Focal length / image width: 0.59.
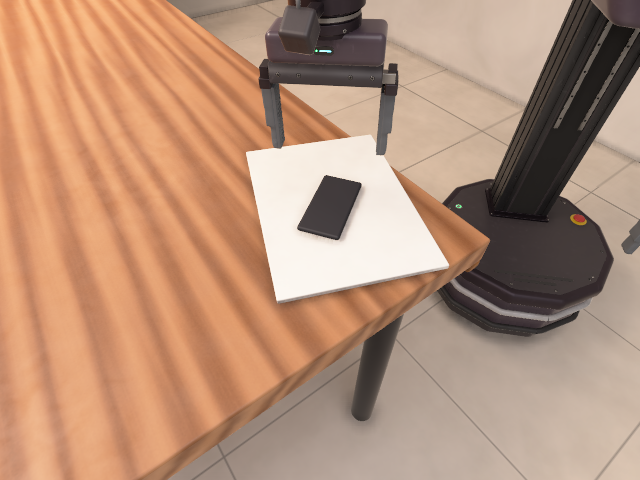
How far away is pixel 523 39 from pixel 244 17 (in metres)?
2.13

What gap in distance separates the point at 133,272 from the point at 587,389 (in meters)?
1.27

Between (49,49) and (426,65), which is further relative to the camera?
(426,65)

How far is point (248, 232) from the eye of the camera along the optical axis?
1.737 ft

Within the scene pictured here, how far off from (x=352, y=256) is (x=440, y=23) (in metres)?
2.47

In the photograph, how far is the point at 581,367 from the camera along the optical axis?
1179 mm

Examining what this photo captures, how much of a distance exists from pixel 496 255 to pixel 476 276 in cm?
10.5

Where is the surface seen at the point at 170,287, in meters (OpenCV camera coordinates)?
(-0.181, 0.058, 0.468)

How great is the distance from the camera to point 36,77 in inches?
32.52

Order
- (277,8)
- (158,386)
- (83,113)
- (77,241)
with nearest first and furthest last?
(158,386) → (77,241) → (83,113) → (277,8)

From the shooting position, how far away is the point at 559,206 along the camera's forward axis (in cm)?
127.5

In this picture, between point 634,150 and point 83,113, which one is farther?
point 634,150

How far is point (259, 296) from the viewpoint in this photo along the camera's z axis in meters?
0.46

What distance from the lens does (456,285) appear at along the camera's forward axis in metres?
1.17

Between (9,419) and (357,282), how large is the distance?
1.226 ft

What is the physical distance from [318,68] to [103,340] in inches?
14.33

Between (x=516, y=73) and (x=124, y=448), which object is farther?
(x=516, y=73)

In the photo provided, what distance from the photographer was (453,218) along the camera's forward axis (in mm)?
550

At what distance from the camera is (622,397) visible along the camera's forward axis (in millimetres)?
1120

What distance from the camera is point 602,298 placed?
134.6cm

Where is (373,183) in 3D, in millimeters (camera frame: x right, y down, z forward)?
(81, -86, 588)

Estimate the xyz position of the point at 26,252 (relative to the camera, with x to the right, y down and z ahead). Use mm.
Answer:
(-383, 16, 503)

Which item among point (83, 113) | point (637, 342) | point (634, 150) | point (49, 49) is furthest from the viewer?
point (634, 150)
